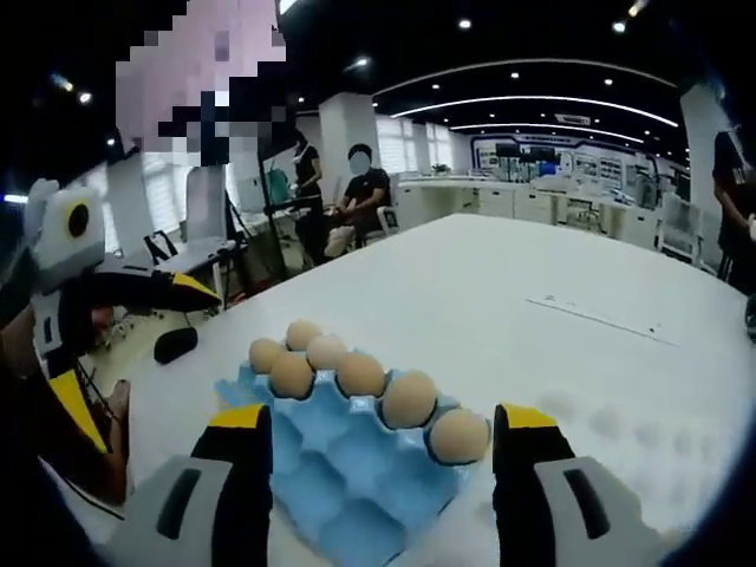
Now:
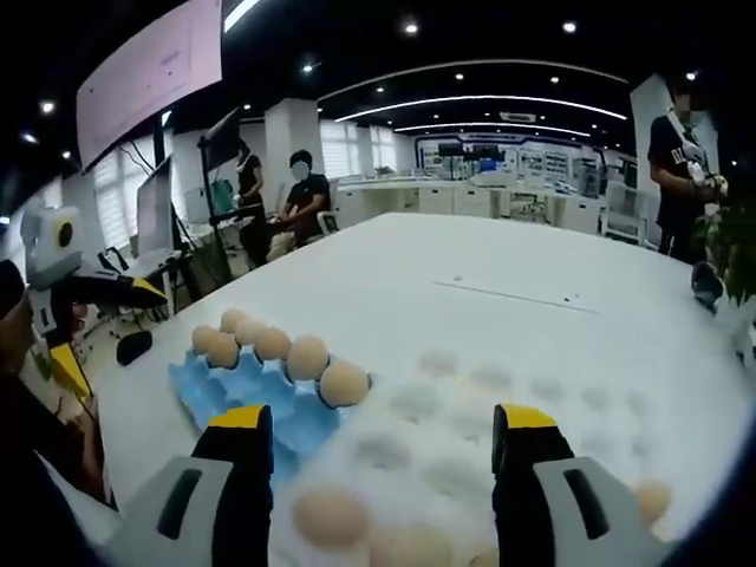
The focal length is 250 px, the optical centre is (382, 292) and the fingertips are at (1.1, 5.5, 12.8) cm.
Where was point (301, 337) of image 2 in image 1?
[391, 365]
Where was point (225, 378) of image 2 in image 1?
[295, 413]
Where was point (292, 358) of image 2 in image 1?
[387, 392]
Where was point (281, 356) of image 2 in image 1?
[372, 390]
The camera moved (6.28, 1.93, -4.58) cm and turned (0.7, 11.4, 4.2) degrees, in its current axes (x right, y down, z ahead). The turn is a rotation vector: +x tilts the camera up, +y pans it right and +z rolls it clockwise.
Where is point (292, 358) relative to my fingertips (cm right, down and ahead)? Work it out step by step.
Match in image 1: (387, 392)
Lens distortion: too large to triangulate
Estimated depth: about 22.1 cm
Right of the camera: about -8.6 cm
Down from the camera: about 6.3 cm
Offset = (right, down, depth) - fingertips = (-8.6, 6.3, 22.1) - (1.1, 5.5, 12.8) = (-9.7, 0.8, 9.3) cm
Between the fingers? no
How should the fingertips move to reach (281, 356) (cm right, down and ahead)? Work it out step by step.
Match in image 1: (372, 390)
Lens distortion: too large to triangulate
Estimated depth: about 23.5 cm
Right of the camera: about -10.3 cm
Down from the camera: about 6.5 cm
Offset = (right, down, depth) - fingertips = (-10.3, 6.5, 23.5) - (1.1, 5.5, 12.8) = (-11.4, 1.0, 10.7) cm
Between the fingers? no
